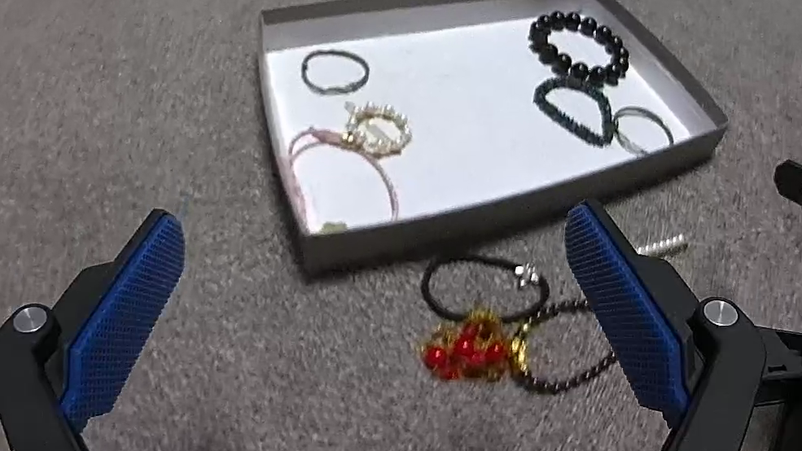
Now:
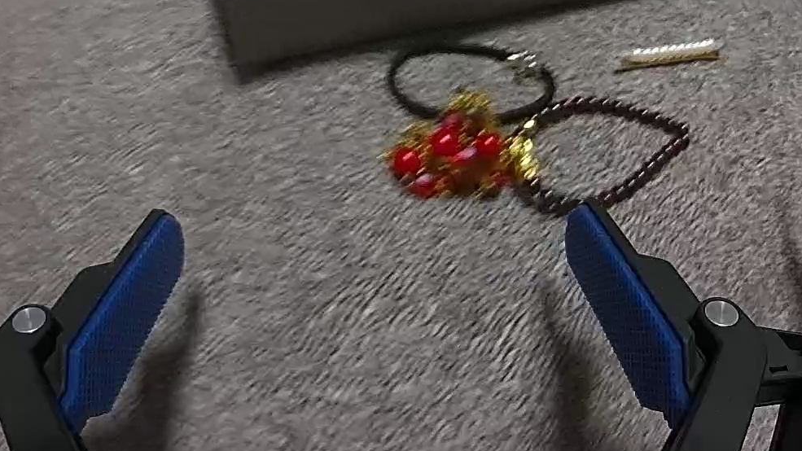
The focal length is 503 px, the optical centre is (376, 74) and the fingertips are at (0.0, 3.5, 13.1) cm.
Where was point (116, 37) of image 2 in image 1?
[194, 227]
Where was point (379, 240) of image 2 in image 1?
[416, 412]
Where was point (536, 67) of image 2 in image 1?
[536, 277]
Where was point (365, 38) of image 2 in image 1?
[405, 250]
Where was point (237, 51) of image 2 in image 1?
[306, 264]
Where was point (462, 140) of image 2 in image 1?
[477, 340]
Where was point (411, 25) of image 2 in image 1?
[441, 240]
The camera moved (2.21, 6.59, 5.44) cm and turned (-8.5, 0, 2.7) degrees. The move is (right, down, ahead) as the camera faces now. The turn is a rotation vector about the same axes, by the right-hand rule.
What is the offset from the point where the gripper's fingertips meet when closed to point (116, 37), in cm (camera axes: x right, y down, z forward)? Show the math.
In image 1: (194, 227)
Lens distortion: too large to triangulate
Depth ≈ 20.5 cm
Right of the camera ≈ -11.8 cm
Down from the camera ≈ -1.7 cm
From the fingertips = (right, down, depth) − fingertips = (-11.8, -1.7, 20.5) − (0.0, 3.5, 13.1) = (-11.8, -5.2, 7.4) cm
If I closed now, would that point be between the fingertips? no
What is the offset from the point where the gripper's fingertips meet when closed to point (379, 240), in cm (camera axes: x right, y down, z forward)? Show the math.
In image 1: (416, 412)
Lens distortion: too large to triangulate
Depth ≈ 14.4 cm
Right of the camera = (x − centre x) × depth ÷ focal length = (379 − 376) × 14.4 ÷ 503 = 0.1 cm
Down from the camera = (y − centre y) × depth ÷ focal length = (240 − 74) × 14.4 ÷ 503 = 4.8 cm
From the fingertips = (right, down, depth) − fingertips = (0.1, 4.8, 14.4) − (0.0, 3.5, 13.1) = (0.1, 1.3, 1.3) cm
If I closed now, would that point be between the fingertips? maybe
